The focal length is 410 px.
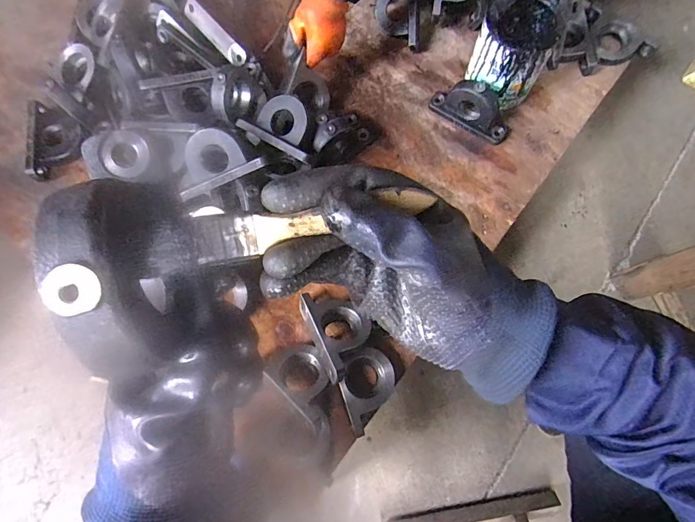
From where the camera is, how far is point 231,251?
0.198m

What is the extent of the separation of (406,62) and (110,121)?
1.879ft

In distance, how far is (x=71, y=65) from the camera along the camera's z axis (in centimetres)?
75.9

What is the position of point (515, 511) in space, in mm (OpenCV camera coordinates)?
(280, 416, 667)

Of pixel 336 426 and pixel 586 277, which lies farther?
pixel 586 277

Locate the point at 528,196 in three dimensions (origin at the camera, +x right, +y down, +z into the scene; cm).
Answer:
(32.5, -11.6, 71.4)

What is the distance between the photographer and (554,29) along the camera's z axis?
63.1 cm

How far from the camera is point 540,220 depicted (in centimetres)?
80.7

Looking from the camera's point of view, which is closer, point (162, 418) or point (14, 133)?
point (162, 418)

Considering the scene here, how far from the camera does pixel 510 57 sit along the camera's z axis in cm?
63.5

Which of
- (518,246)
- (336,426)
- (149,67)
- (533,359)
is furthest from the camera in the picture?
(518,246)

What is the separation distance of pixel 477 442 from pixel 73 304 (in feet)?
2.330

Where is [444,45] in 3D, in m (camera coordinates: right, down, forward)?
(0.195, -0.433, 0.803)

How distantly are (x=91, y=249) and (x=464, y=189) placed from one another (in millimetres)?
663

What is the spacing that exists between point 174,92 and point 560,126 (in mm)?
691

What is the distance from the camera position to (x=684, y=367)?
217 mm

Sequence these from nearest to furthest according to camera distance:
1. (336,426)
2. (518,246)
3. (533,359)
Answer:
(533,359)
(336,426)
(518,246)

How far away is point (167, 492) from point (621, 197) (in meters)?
0.930

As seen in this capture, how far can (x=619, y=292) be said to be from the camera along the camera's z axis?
0.764 meters

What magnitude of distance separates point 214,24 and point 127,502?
775 mm

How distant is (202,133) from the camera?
63.2 cm

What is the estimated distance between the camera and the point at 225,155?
64.5 centimetres

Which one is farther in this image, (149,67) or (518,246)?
(518,246)
